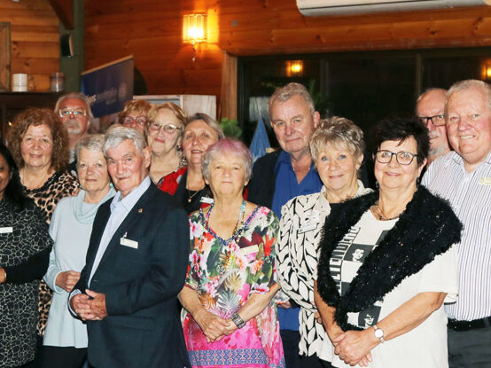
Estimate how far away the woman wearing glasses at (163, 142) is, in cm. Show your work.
Opposite edges: (164, 103), (157, 183)
Actual size ≈ 39.3 cm
Size in pixels = √((164 - 157)² + (183 - 103)²) = 80 px
Focal length ≈ 830 px
Depth = focal length · actual size / size in pixels = 830 · 39.3 / 80 = 407.7 cm
